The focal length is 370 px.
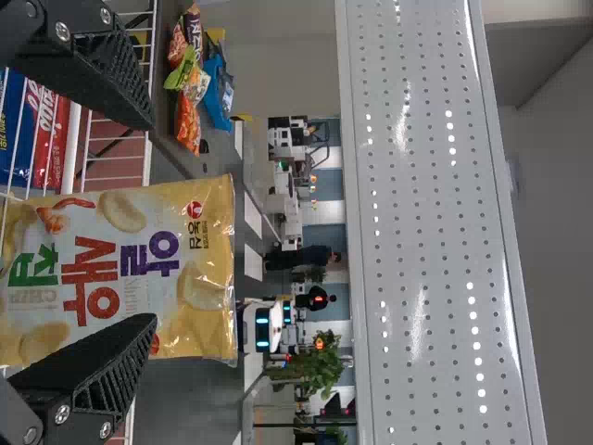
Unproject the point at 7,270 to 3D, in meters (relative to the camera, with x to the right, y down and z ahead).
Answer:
(-0.271, 0.046, 0.334)

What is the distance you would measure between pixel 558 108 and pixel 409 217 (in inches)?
87.94

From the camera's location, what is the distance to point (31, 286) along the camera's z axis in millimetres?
326

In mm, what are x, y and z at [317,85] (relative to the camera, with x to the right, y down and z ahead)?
(101, -818, 2211)

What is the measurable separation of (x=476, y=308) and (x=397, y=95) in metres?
0.265

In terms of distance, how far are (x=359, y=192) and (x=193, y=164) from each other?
3.854 ft

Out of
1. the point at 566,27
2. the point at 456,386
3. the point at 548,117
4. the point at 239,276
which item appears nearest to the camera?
the point at 456,386

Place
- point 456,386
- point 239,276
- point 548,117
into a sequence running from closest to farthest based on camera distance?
point 456,386 → point 548,117 → point 239,276

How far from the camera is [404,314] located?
1.284 ft

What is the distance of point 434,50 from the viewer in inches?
18.00

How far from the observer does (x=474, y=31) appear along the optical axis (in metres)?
0.461

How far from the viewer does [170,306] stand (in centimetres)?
34.4

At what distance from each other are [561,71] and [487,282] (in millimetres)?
2276

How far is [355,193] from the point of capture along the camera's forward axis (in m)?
0.423

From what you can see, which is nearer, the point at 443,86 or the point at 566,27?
the point at 443,86

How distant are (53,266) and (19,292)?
0.038 meters

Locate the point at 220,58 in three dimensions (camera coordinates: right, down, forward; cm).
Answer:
(-36.7, -74.6, 167.5)

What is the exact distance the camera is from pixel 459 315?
38.7 cm

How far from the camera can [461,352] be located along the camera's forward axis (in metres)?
0.380

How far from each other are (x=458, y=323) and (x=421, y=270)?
6.6 centimetres

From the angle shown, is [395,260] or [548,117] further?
[548,117]

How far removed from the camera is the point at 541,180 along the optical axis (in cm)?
220.5

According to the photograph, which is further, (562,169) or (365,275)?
(562,169)
